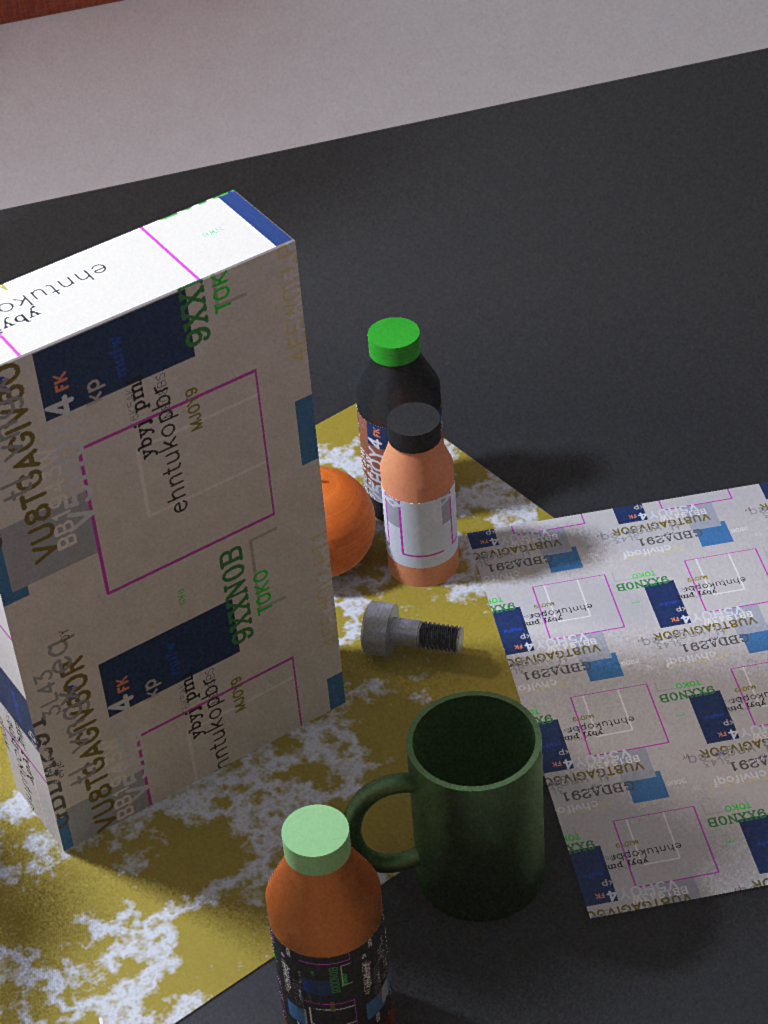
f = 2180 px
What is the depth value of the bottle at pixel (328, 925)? The depth is 97.1 centimetres.
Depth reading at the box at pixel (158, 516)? Estimated at 105.4 centimetres.
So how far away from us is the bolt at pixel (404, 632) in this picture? Close to 122.2 centimetres.
